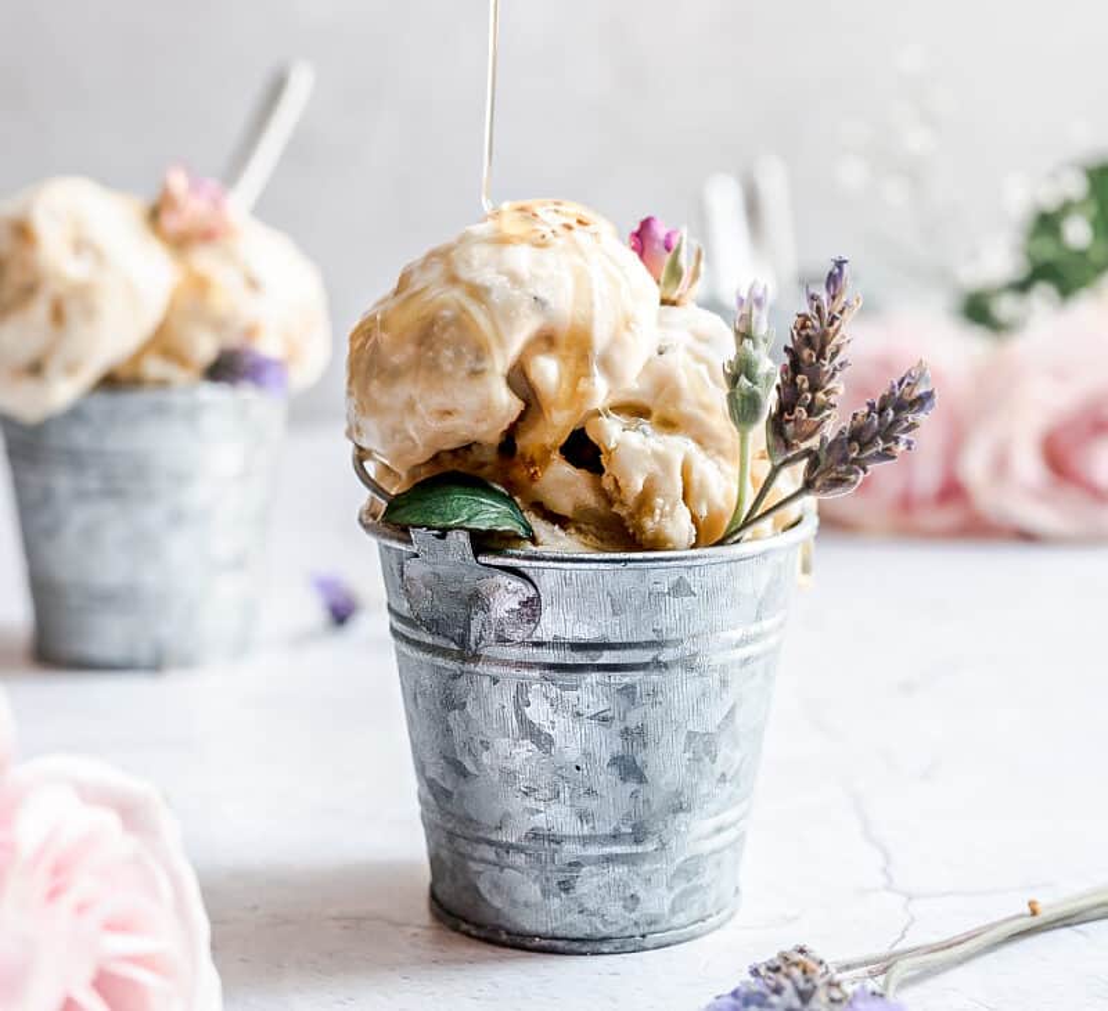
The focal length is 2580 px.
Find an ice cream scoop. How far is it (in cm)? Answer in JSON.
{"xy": [500, 340], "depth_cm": 41.3}
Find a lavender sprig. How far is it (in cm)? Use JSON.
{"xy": [806, 384], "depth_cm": 40.8}
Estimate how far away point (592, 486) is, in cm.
42.6
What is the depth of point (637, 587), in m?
0.417
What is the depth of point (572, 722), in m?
0.424
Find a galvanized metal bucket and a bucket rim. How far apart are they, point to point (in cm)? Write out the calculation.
Galvanized metal bucket: at (586, 729), depth ≈ 42.4 cm
Bucket rim: at (607, 560), depth ≈ 41.3 cm
Gap across the image ≈ 2.8 cm
Depth gap = 42.4 − 41.3 = 1.1 cm
Distance = √(gap across the image² + depth gap²) = √(2.8² + 1.1²) = 3.0 cm
